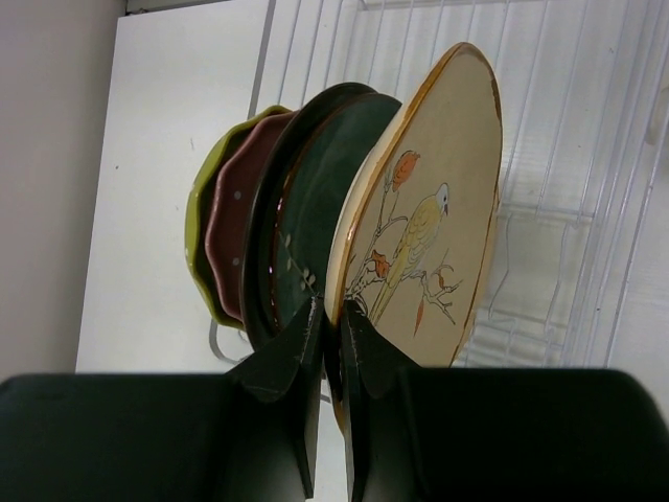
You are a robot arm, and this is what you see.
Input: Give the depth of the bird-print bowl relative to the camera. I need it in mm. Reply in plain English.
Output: The photo places the bird-print bowl at a depth of 199 millimeters.
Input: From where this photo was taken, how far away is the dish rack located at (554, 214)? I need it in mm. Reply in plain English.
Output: Judging by eye, the dish rack located at (554, 214) is 358 millimeters from the camera.
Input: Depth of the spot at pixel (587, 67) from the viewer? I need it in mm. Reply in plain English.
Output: From where the picture was taken, the spot at pixel (587, 67) is about 350 millimeters away.
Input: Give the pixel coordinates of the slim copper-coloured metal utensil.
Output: I don't see the slim copper-coloured metal utensil anywhere in the frame.
